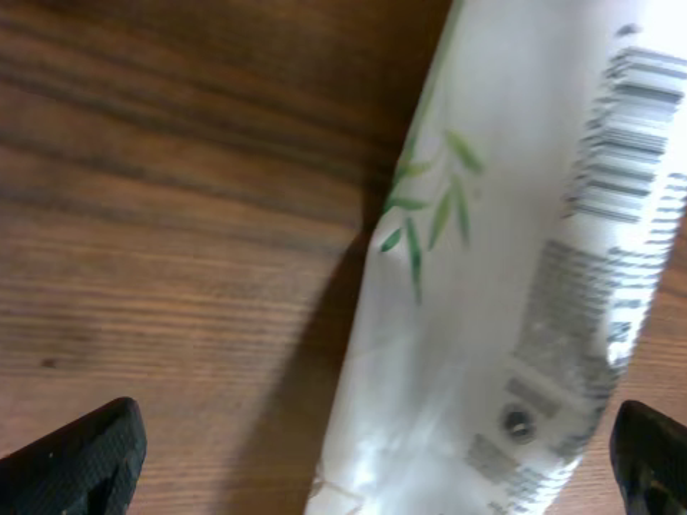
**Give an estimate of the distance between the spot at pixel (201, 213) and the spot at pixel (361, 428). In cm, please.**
They're about 6.3 centimeters apart.

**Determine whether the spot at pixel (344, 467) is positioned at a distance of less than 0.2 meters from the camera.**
Yes.

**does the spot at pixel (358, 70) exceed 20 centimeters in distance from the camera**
No.

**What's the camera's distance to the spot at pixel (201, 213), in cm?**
Maybe 10.9 centimeters.

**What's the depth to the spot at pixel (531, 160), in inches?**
Close to 3.1 inches.

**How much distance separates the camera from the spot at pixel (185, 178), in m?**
Depth: 0.106 meters.

